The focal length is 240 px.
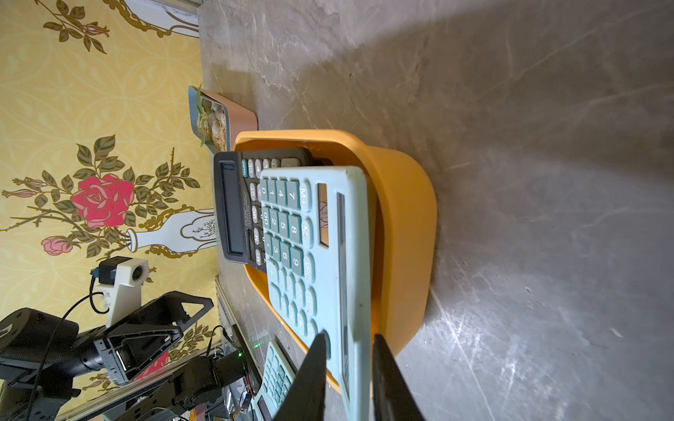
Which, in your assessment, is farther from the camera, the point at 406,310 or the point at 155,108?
the point at 155,108

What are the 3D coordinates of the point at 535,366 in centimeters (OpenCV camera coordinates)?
(10.8, 8.1, 13.3)

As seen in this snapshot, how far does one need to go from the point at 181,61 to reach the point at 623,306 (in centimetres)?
83.2

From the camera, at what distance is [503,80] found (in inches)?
5.08

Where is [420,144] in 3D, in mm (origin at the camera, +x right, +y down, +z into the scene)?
(56, -45, 170)

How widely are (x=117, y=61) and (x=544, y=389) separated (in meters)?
0.847

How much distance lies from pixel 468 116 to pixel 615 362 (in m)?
0.134

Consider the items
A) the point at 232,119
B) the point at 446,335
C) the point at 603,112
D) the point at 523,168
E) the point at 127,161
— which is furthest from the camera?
the point at 127,161

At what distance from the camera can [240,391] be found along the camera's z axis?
588 millimetres

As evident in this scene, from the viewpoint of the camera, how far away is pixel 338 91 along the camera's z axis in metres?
0.229

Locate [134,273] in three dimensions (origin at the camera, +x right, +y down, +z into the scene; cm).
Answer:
(-31.4, 8.7, 35.6)

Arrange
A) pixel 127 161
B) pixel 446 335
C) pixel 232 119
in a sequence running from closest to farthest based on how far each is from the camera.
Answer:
1. pixel 446 335
2. pixel 232 119
3. pixel 127 161

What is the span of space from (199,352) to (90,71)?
2.780ft

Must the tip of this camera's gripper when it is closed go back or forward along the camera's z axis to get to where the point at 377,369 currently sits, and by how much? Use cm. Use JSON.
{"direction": "back", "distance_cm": 1.8}

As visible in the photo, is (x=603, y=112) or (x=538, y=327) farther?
(x=538, y=327)

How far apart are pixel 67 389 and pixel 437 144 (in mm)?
583

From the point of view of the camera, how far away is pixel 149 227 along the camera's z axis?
2.194 ft

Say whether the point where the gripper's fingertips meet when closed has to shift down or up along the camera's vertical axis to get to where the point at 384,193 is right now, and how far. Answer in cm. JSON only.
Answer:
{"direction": "up", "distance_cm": 5.9}

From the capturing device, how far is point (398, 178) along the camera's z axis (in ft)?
0.420

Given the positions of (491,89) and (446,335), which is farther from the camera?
(446,335)

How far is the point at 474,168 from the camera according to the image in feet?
0.476

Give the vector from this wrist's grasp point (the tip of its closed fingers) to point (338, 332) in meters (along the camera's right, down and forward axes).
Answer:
(-0.003, 0.004, 0.020)

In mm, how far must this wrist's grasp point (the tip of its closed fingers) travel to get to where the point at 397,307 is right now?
49

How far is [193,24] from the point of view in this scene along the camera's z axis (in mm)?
590

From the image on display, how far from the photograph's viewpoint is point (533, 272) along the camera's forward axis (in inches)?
5.08

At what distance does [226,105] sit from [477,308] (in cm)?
38.7

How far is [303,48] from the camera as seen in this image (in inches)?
10.45
